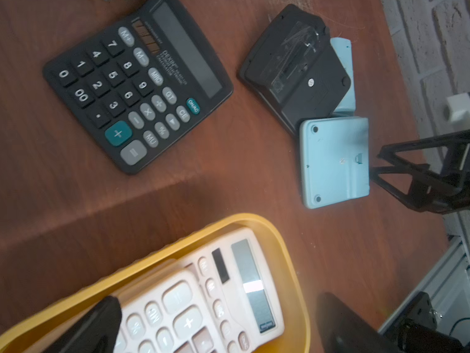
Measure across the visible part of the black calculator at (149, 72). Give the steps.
Physical size ≈ 14.5 cm
Opposite edges: (83, 125), (201, 31)
Size in pixels = √((201 − 83)² + (125 − 31)²) = 151 px
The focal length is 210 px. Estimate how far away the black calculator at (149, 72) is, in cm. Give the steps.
Depth = focal length × physical size / size in pixels = 210 × 14.5 / 151 = 20.2 cm
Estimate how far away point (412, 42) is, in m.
0.468
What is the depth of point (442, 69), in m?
0.443
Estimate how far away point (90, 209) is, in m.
0.197
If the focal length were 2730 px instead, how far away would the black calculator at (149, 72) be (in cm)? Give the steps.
Depth = focal length × physical size / size in pixels = 2730 × 14.5 / 151 = 262.2 cm
